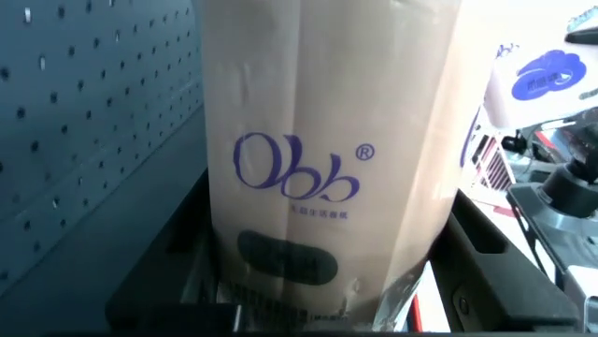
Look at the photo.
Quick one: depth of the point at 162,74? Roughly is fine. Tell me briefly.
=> Depth: 364 mm.
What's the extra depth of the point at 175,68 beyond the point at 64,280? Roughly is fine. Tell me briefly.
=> That's about 156 mm.
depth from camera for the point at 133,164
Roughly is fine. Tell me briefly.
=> Depth: 332 mm.
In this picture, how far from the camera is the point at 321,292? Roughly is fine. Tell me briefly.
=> Roughly 80 mm from the viewpoint.
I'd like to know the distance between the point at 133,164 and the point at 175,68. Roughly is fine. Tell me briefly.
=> 139 mm or so.
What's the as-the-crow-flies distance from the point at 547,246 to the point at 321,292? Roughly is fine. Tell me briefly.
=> Best guess: 594 mm.
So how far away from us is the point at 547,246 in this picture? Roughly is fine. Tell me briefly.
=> 503 mm, roughly.
